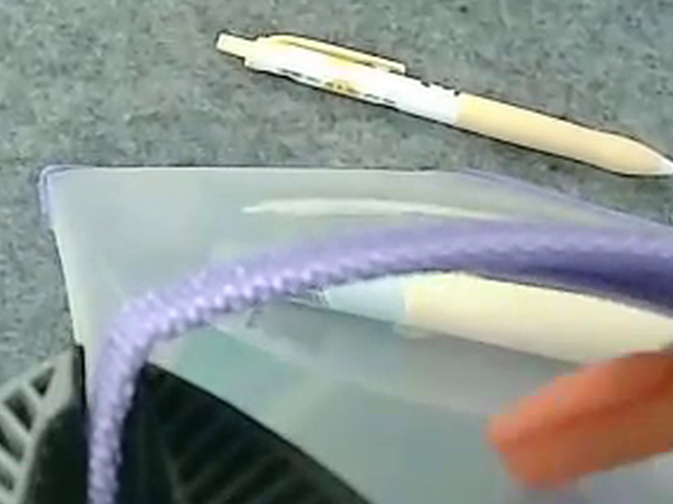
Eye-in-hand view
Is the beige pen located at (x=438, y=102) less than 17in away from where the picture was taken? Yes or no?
Yes.
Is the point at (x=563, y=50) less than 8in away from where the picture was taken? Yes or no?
No.
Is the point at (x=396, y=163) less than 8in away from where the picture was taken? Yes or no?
No.
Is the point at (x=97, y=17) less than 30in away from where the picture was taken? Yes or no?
Yes.
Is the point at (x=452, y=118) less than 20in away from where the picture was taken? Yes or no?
Yes.
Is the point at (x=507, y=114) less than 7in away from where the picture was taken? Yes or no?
No.
